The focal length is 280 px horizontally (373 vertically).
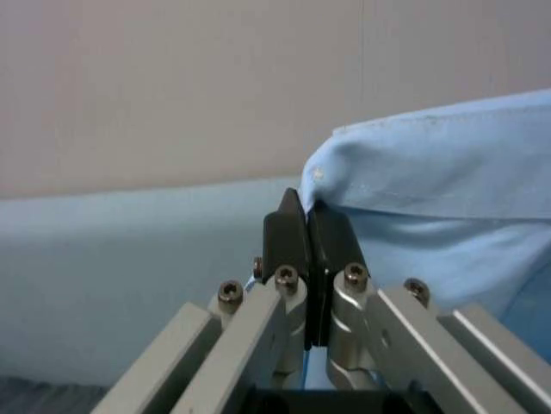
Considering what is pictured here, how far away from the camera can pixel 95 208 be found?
1.992ft

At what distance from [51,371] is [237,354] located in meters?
0.982

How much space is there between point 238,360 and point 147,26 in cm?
60.3

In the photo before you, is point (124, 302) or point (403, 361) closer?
point (403, 361)

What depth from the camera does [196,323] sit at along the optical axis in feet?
0.251

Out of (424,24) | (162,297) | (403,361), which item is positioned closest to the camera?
(403,361)

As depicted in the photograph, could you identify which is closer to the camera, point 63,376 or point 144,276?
point 144,276

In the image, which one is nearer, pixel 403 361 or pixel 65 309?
pixel 403 361

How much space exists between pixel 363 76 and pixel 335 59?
0.060 m

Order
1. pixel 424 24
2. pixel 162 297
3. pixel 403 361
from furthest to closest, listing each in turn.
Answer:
pixel 162 297 > pixel 424 24 > pixel 403 361

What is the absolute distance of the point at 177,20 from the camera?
530 mm

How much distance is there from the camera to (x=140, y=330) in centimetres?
67.7

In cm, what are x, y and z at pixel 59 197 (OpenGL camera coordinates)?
(-49.6, 2.0, -65.3)

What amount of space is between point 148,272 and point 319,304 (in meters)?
0.585

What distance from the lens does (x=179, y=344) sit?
71 millimetres

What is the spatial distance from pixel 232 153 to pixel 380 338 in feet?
1.883

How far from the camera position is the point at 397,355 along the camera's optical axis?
75 mm

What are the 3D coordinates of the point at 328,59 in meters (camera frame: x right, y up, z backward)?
(0.105, 0.211, -0.531)

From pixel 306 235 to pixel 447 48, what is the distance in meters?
0.537

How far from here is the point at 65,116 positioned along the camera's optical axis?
0.634 metres

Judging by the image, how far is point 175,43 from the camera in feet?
1.798

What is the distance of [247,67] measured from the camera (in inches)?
21.75

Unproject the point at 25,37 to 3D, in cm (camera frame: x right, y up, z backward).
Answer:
(-50.2, 26.1, -57.1)
